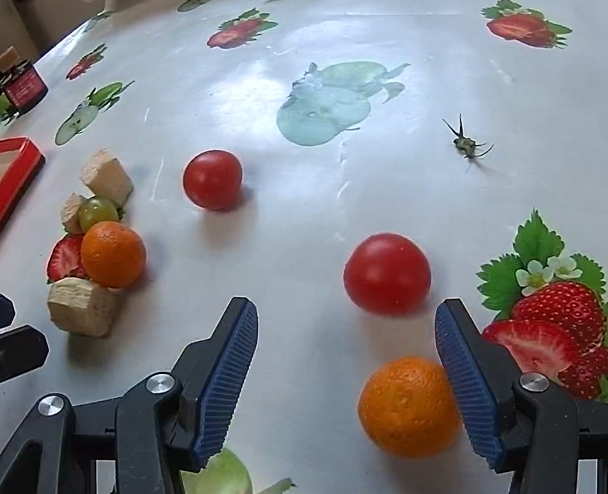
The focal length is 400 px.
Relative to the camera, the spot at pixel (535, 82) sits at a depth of 8.1in.
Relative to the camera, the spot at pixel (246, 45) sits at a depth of 12.6in.
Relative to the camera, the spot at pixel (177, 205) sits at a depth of 8.9in.
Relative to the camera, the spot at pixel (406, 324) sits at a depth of 6.0in.
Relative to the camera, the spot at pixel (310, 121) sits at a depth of 9.2in.
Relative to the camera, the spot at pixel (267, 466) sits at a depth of 5.3in.
